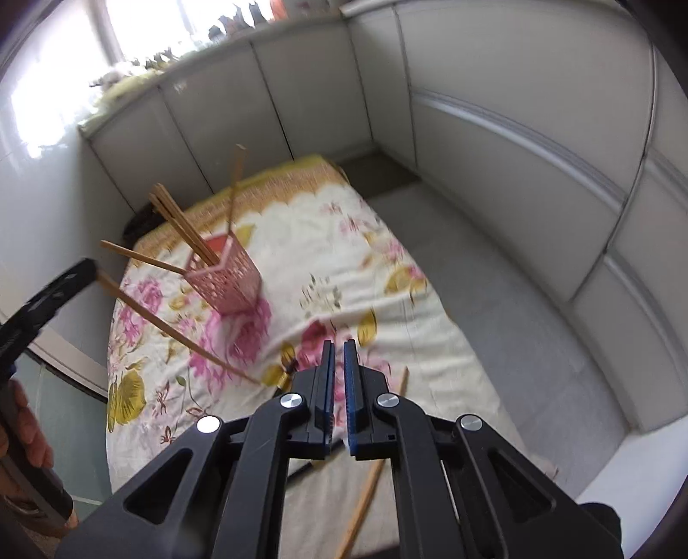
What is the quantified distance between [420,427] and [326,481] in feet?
0.748

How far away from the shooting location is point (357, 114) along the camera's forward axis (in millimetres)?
1065

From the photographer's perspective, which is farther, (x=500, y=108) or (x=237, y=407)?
(x=500, y=108)

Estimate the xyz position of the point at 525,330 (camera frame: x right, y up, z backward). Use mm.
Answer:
(481, -119, -555)

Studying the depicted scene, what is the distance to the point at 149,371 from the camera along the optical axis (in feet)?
1.150

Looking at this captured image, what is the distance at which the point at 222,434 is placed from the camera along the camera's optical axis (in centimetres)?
6.1

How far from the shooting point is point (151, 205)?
93.7 centimetres

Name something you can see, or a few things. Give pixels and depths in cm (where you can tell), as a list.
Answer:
- basket (228, 275): 32.6 cm
- gold band (286, 375)
- loose wooden chopstick (370, 486): 20.6 cm

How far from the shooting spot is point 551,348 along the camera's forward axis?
0.501m

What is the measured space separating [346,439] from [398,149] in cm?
109.0

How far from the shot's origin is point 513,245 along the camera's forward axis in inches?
24.37

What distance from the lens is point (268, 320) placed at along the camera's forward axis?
36.6 cm

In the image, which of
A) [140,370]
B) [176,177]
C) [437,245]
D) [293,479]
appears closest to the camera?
[293,479]

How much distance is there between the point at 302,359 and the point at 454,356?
0.181m

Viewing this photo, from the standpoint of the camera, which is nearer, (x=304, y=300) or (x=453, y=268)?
(x=304, y=300)

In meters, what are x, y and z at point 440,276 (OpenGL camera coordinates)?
(0.291, 0.022, -0.724)

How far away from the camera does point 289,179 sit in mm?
591

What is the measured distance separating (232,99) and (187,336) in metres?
0.964
